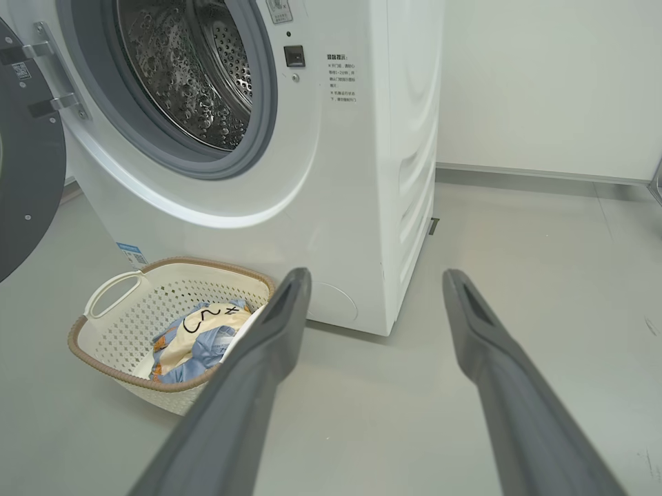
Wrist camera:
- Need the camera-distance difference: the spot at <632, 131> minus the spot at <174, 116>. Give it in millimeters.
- 177 mm
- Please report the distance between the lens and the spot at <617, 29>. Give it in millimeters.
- 626 mm
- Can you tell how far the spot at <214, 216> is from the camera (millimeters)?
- 563 mm
